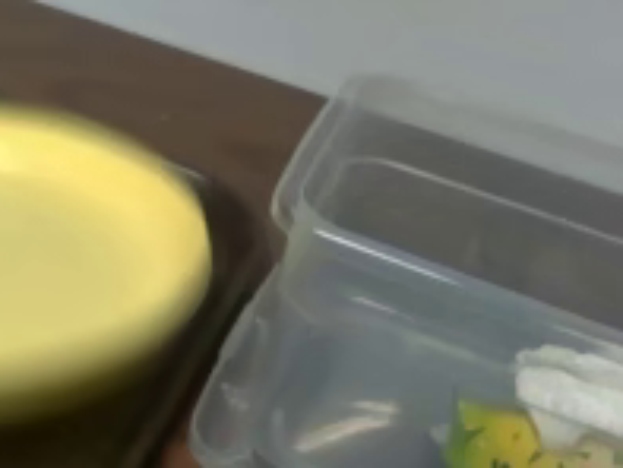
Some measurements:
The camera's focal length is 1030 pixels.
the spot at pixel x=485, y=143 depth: 15 in
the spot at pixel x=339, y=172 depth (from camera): 14 in
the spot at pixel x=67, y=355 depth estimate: 13 in
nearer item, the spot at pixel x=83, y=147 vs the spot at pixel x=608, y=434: The spot at pixel x=608, y=434
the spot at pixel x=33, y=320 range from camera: 15 in
